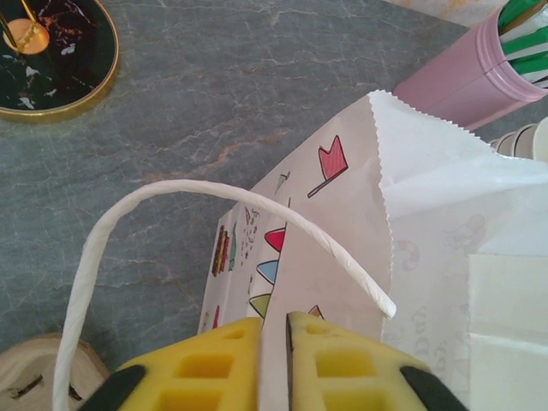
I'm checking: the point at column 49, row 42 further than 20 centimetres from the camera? Yes
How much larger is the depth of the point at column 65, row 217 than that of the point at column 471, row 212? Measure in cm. 13
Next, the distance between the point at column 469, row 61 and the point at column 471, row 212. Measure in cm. 25
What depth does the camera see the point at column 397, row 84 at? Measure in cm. 48
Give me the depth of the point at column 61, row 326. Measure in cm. 29
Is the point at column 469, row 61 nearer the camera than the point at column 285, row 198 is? No
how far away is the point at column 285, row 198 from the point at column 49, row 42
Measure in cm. 31
